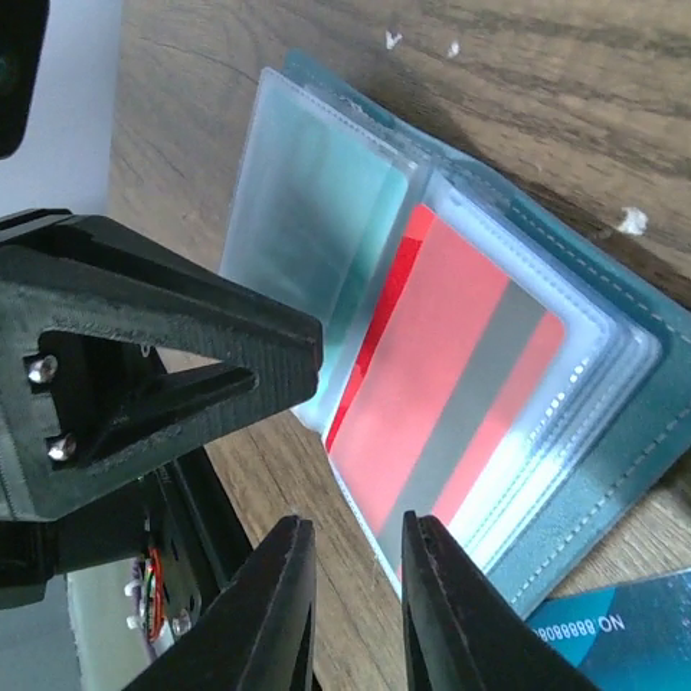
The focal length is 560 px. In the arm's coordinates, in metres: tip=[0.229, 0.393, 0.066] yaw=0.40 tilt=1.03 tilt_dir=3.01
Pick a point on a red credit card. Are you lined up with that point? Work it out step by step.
Red credit card: at (458, 349)
Spot straight below the gripper: (512, 511)
Gap right in the image: about -0.013 m
Gap up in the image: about 0.035 m
Image right, in the arm's axes = (cos(yaw), sin(yaw)) = (cos(0.40), sin(0.40)) = (0.921, 0.389)
Image up, in the arm's axes = (-sin(yaw), cos(yaw)) = (-0.389, 0.921)
Move = gap right * image right + gap up * image up = -0.013 * (0.921, 0.389) + 0.035 * (-0.389, 0.921) = (-0.026, 0.027) m
Target = tip + move = (0.229, 0.393) + (-0.026, 0.027) = (0.203, 0.420) m
Distance to move = sqrt((-0.026)^2 + 0.027^2) = 0.037 m
Lined up (within 0.02 m)? 0.037 >= 0.02, so no
